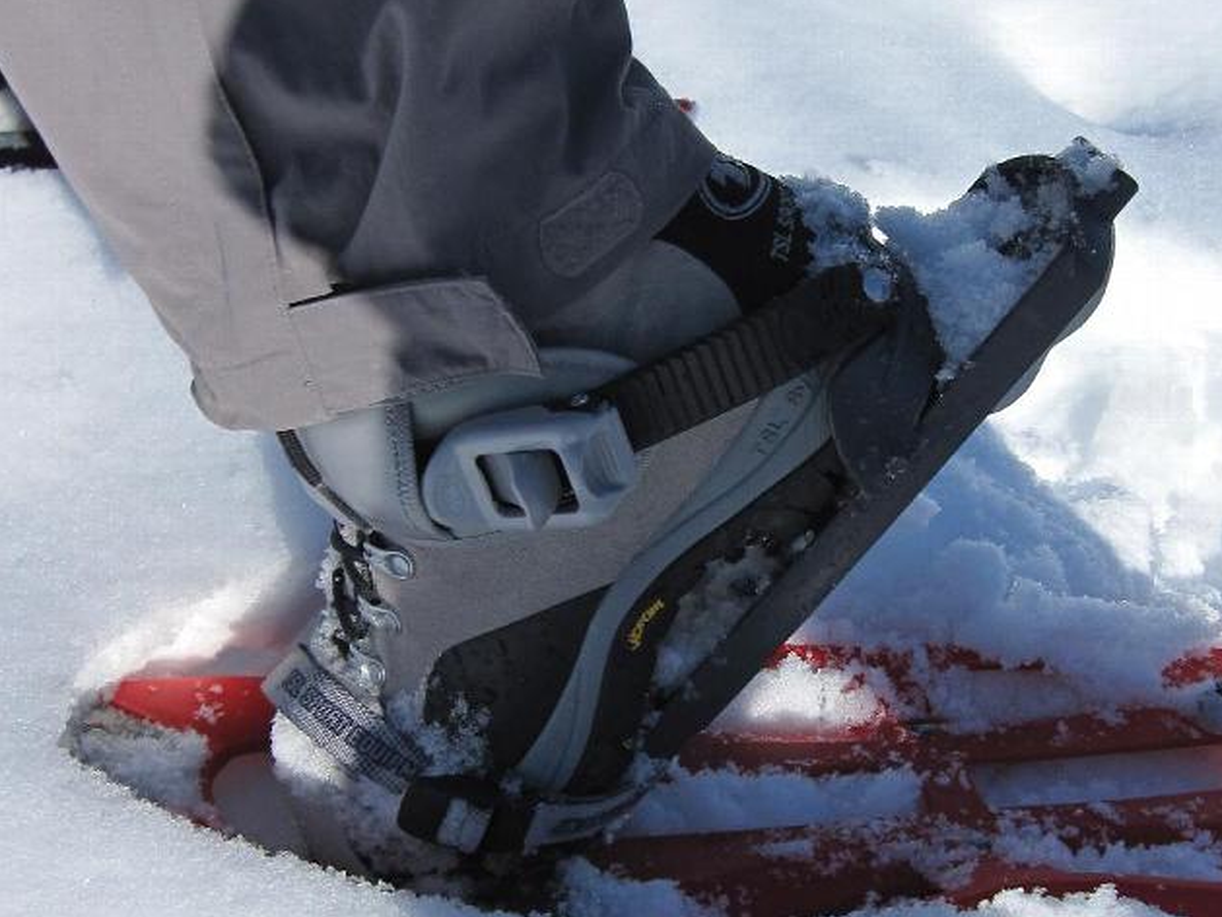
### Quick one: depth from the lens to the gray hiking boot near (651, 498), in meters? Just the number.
0.655

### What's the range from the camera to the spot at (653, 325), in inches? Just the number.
24.5

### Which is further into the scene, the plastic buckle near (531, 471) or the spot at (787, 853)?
spot at (787, 853)

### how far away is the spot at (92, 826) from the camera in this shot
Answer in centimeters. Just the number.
65.6

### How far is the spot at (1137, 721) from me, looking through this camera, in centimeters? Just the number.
76.6

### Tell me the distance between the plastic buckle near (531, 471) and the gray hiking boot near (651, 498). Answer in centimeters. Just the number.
6.5

